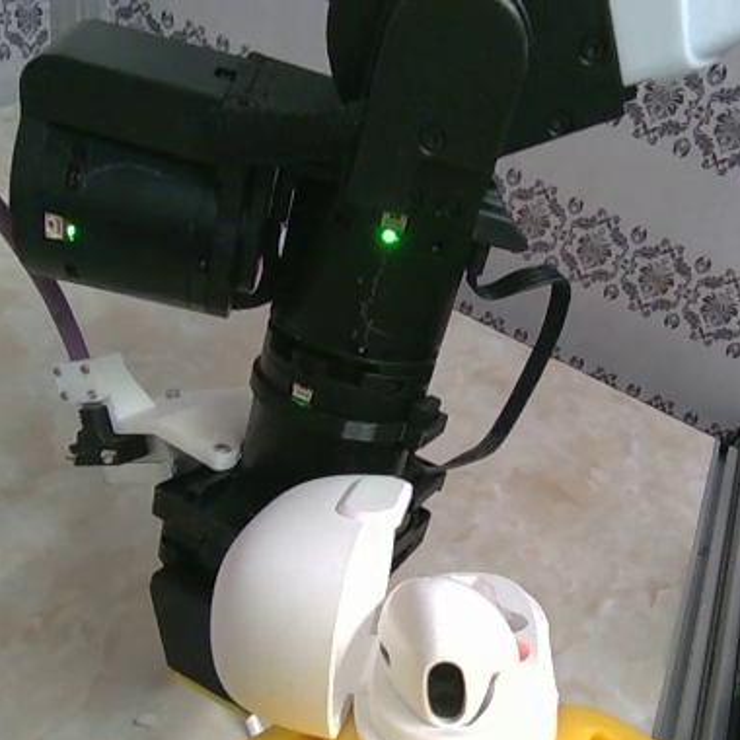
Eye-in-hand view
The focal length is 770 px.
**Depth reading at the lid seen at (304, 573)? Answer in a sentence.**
Seen from the camera, the lid seen at (304, 573) lies at a depth of 7.1 cm.

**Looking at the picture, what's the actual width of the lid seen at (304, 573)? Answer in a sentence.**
Measured across, the lid seen at (304, 573) comes to 1.6 cm.

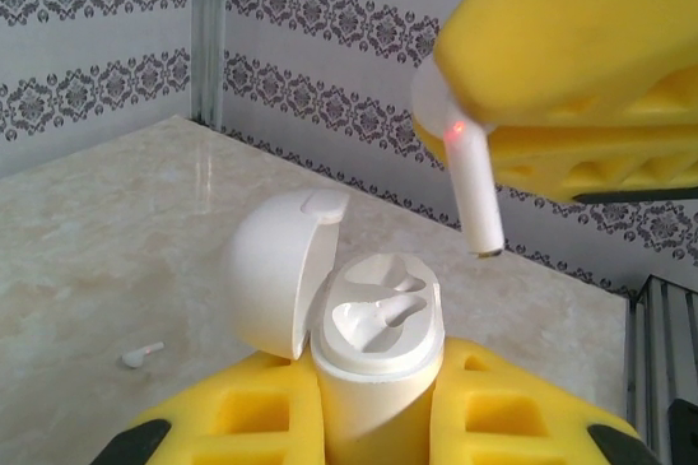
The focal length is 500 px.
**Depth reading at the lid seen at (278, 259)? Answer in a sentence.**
Seen from the camera, the lid seen at (278, 259) lies at a depth of 7.1 cm.

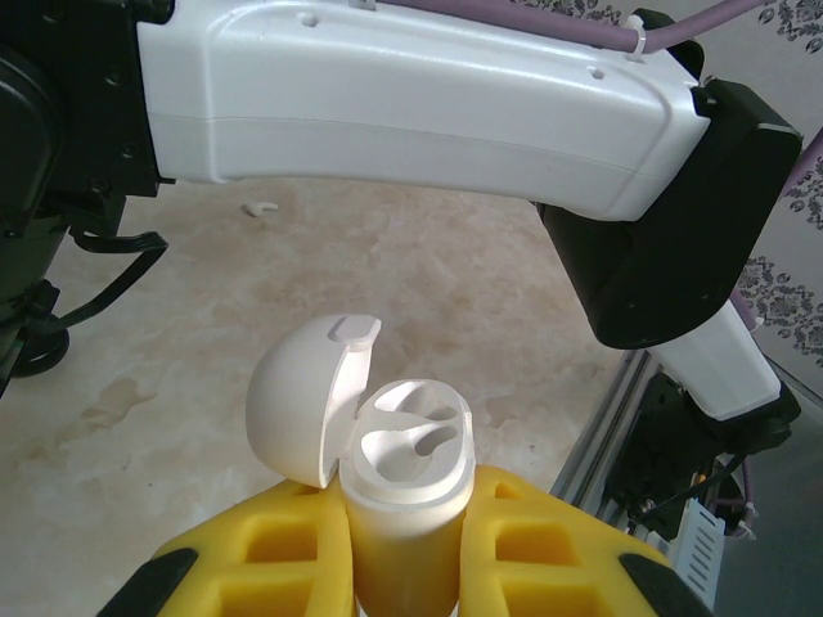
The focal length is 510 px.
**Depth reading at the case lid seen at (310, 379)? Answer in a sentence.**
Seen from the camera, the case lid seen at (310, 379) lies at a depth of 7.2 cm.

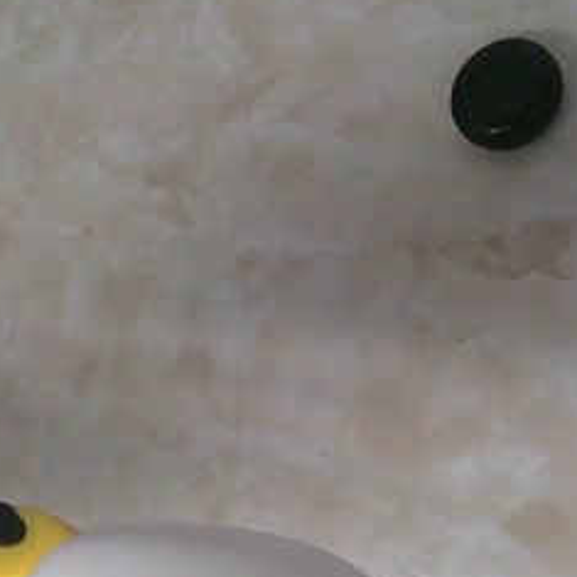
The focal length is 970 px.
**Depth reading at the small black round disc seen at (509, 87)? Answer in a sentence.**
Seen from the camera, the small black round disc seen at (509, 87) lies at a depth of 40.9 cm.

